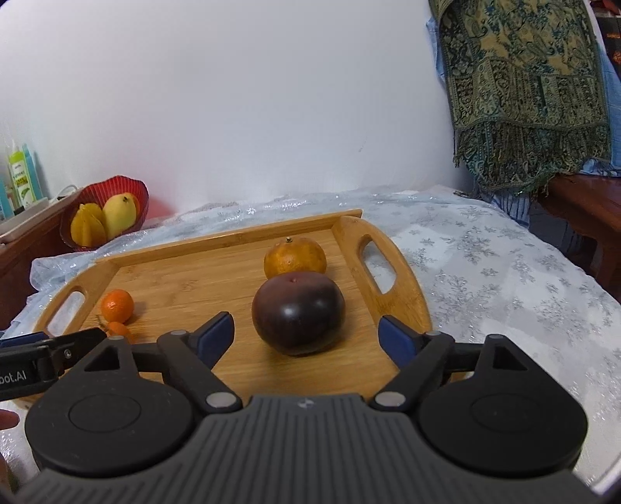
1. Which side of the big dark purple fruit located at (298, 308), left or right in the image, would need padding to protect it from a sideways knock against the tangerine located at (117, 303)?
left
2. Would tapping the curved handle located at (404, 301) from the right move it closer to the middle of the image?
yes
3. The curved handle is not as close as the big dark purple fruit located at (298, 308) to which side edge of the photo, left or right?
left
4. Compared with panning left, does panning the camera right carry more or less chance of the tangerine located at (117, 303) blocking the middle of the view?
less
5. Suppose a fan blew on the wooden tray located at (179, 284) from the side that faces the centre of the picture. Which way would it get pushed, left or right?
left
